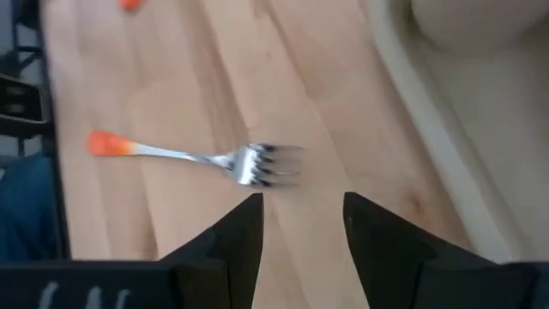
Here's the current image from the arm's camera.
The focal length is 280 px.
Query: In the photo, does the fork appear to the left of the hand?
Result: Yes.
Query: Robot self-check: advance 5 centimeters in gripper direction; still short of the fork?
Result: Yes.
